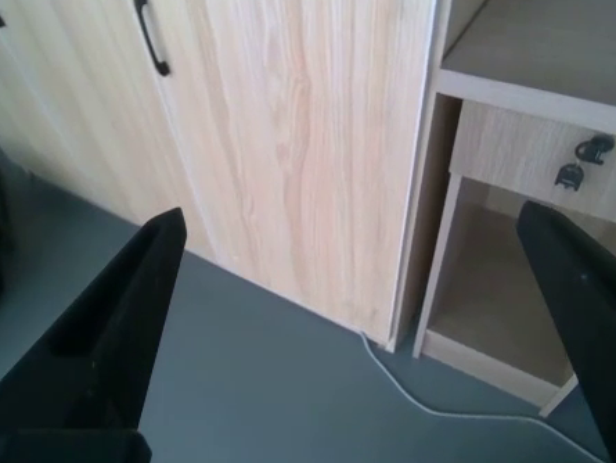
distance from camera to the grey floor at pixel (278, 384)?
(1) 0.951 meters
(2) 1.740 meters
1
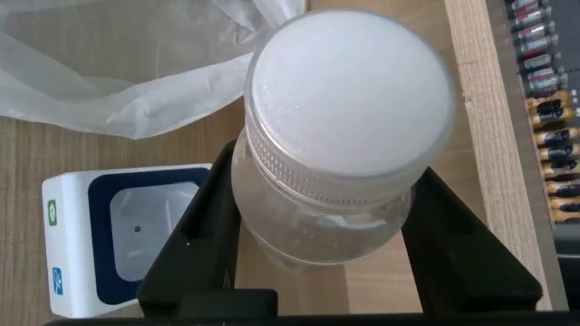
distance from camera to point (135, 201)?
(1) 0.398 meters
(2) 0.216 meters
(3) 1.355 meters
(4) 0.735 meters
2
